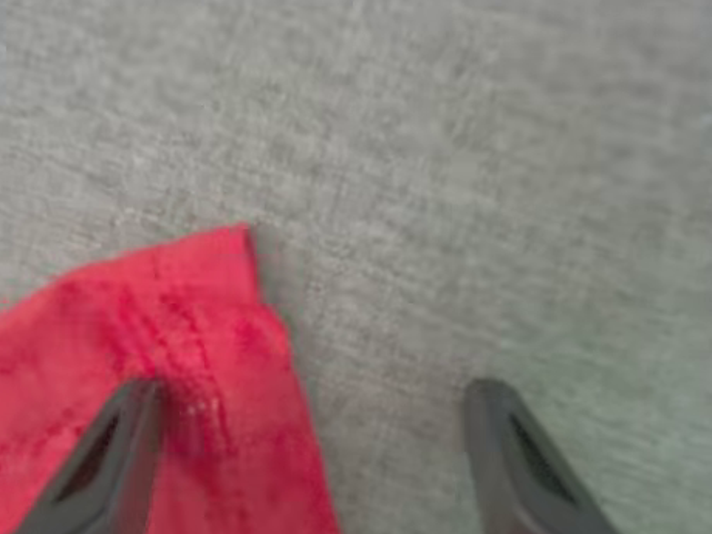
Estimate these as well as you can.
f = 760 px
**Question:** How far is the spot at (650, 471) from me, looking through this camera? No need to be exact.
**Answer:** I'd estimate 10 cm.

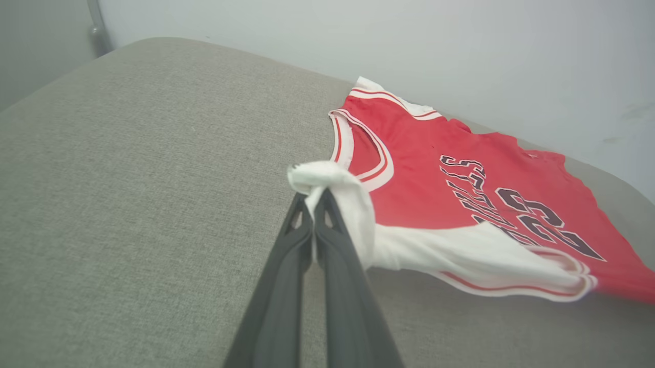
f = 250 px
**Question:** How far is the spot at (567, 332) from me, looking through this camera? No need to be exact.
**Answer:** I'd estimate 22 cm.

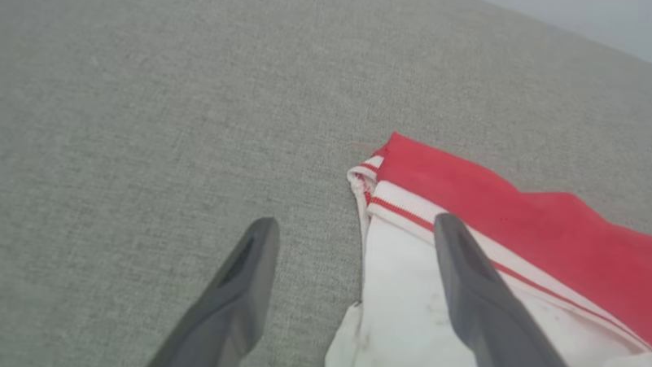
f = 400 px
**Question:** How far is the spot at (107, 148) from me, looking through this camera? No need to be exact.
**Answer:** I'd estimate 19 cm.

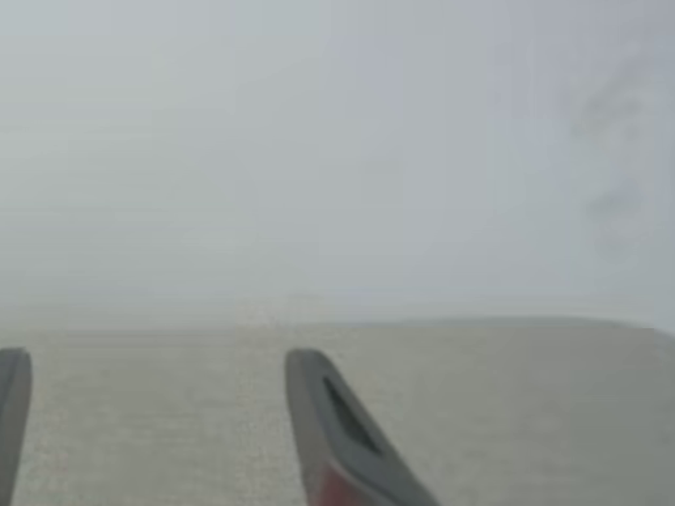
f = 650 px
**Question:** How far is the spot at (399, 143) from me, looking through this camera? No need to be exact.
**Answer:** I'd estimate 63 cm.

